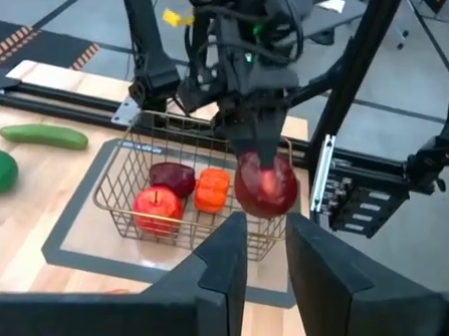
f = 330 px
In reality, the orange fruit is 2.2 inches wide.
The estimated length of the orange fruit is 3.1 inches.
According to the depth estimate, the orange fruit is 21.9 inches from the camera.
